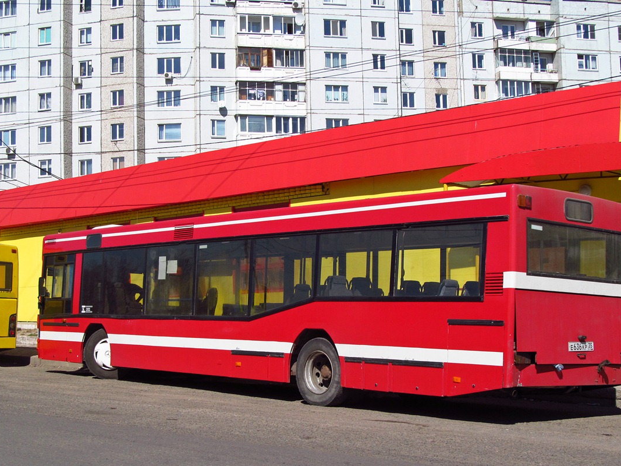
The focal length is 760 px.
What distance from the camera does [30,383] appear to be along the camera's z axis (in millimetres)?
13771

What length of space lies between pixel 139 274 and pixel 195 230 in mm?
1727

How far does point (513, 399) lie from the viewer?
38.0ft

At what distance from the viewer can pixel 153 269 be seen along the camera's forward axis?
13.7 meters

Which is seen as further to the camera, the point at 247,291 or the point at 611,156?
the point at 611,156

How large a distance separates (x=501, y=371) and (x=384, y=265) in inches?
84.6

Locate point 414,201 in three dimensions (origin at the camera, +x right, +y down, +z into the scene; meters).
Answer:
(1.31, -0.40, 9.65)

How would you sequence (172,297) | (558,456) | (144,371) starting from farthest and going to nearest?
(144,371)
(172,297)
(558,456)

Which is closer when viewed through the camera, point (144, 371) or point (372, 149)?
point (144, 371)

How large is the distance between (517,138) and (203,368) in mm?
8373

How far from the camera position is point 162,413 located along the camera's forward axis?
31.6 ft

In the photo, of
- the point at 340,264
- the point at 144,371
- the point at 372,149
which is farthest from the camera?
the point at 372,149

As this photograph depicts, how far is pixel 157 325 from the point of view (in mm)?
13465

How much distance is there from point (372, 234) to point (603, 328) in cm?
313

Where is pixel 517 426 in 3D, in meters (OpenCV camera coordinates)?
(2.38, 2.22, 8.72)

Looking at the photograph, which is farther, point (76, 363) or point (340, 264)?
point (76, 363)

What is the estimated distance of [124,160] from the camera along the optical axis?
63003mm

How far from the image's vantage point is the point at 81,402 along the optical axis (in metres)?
10.7

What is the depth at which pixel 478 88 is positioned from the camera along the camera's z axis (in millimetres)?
63192

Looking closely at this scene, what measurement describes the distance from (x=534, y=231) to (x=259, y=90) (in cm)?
5356

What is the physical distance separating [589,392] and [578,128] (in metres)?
6.34

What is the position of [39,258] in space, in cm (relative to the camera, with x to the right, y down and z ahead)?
(-1083, 101, 3051)

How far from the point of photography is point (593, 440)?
7.69 meters
